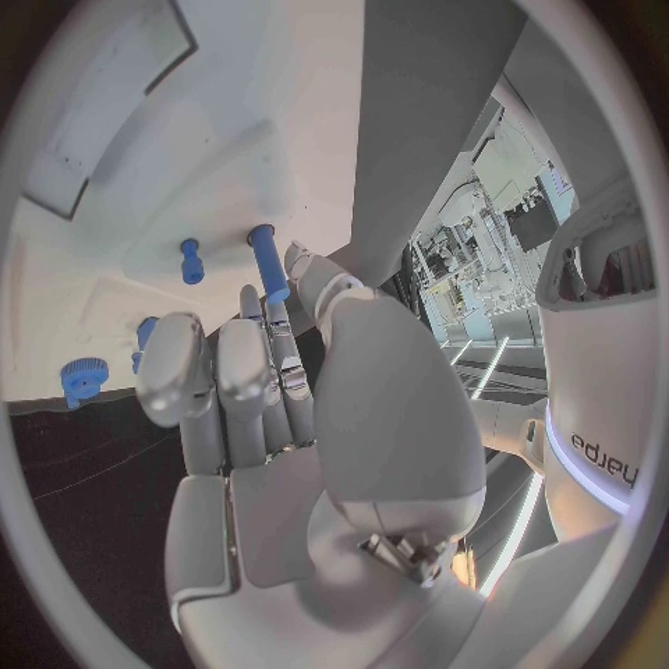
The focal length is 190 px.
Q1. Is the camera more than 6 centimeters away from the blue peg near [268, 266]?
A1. Yes.

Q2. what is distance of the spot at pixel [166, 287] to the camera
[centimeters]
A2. The camera is 10.7 centimeters from the spot at pixel [166, 287].

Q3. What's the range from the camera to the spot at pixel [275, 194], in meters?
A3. Around 0.104 meters.

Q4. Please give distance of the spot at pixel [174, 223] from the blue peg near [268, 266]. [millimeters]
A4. It comes to 61 millimeters.

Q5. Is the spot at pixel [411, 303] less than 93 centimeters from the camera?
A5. Yes.

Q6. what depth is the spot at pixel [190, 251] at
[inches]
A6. Estimated at 3.5 inches.

